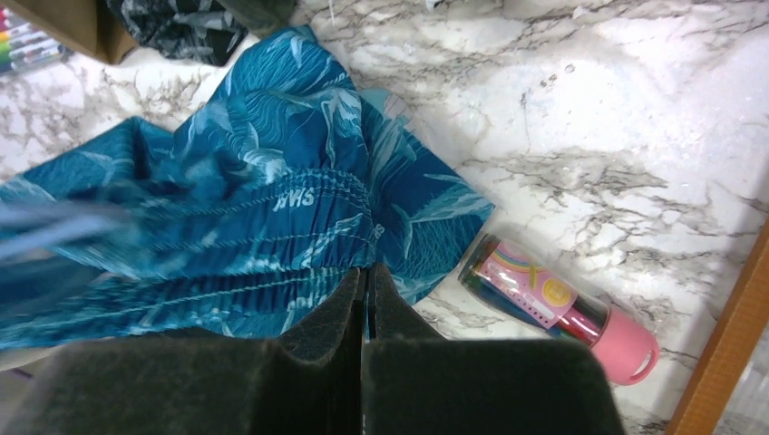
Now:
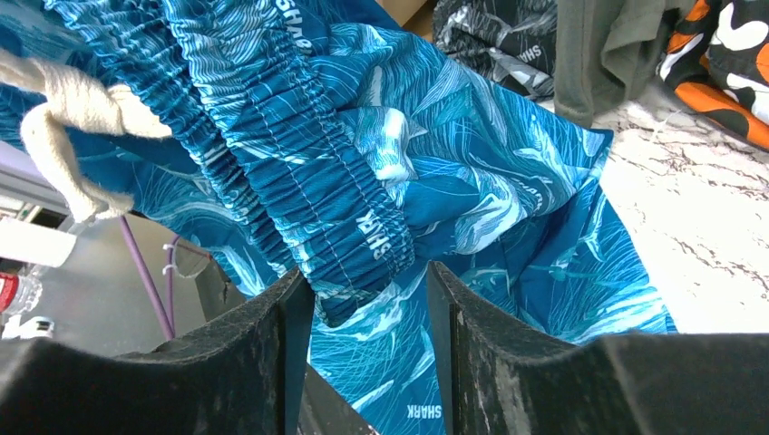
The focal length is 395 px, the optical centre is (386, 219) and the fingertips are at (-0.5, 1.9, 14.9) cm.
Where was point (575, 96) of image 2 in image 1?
[252, 20]
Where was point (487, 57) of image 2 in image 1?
[179, 25]
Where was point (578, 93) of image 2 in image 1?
[251, 16]
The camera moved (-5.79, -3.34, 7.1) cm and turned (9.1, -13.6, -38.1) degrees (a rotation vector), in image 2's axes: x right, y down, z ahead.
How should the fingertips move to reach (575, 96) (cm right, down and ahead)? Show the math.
Match in image 1: (252, 20)
Lens distortion: small
With the camera's turn undone = (252, 20) rotated by (-9.1, 13.6, 38.1) degrees = (467, 84)
Parallax in x = 467 - 575 = -108 px
Pixels from centre = 467 - 386 = 81 px
Depth = (focal length * move right - pixels from centre * move ahead) / parallax = (395 * (-5.79) - 81 * 7.1) / (-108) = (-2287.05 - 575.1) / (-108) = -2862.15 / (-108) = 26.5 cm
Right of the camera ≈ 12.8 cm
Down from the camera ≈ -8.4 cm
From the fingertips = (right, down, depth) - fingertips = (12.8, -8.4, 26.5) - (-0.5, 1.9, 14.9) = (13.3, -10.3, 11.6) cm
Would closing now pinch that exact spot? no
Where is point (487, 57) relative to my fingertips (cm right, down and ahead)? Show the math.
Match in image 1: (179, 25)
Lens distortion: small
With the camera's turn undone = (179, 25) rotated by (-9.1, 13.6, 38.1) degrees = (412, 56)
Parallax in x = 412 - 487 = -75 px
Pixels from centre = 412 - 386 = 26 px
Depth = (focal length * move right - pixels from centre * move ahead) / parallax = (395 * (-5.79) - 26 * 7.1) / (-75) = (-2287.05 - 184.6) / (-75) = -2471.65 / (-75) = 33.0 cm
Right of the camera = (x - centre x) * depth / focal length = (487 - 386) * 33.0 / 395 = 8.4 cm
Down from the camera = (y - centre y) * depth / focal length = (57 - 219) * 33.0 / 395 = -13.5 cm
From the fingertips = (right, down, depth) - fingertips = (8.4, -13.5, 33.0) - (-0.5, 1.9, 14.9) = (8.9, -15.4, 18.1) cm
Would closing now pinch that exact spot? no
